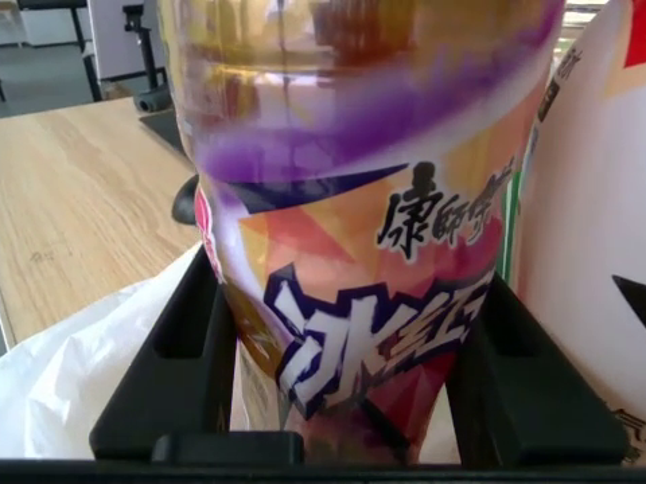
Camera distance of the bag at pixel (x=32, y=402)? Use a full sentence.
The range from the camera to the bag at pixel (x=32, y=402) is 132 mm.

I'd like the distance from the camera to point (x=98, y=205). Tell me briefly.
Point (x=98, y=205) appears at a camera distance of 381 mm.

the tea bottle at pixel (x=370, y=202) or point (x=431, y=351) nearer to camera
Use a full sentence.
In the depth comparison of the tea bottle at pixel (x=370, y=202) and point (x=431, y=351), the closer one is the tea bottle at pixel (x=370, y=202).

